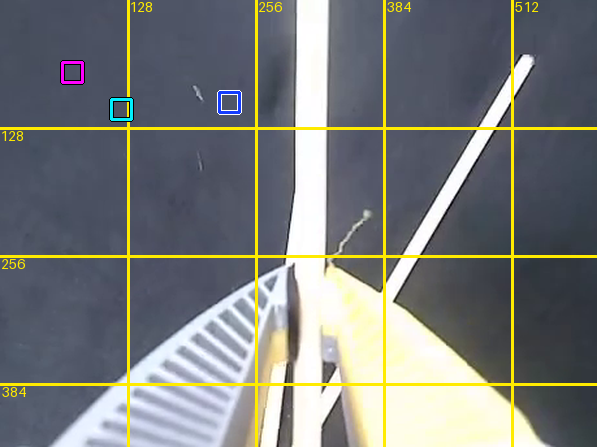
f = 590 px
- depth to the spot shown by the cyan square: 24.0 cm.
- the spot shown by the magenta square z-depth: 24.1 cm.
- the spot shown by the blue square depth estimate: 23.8 cm.
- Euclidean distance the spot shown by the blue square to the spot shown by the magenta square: 6.5 cm.
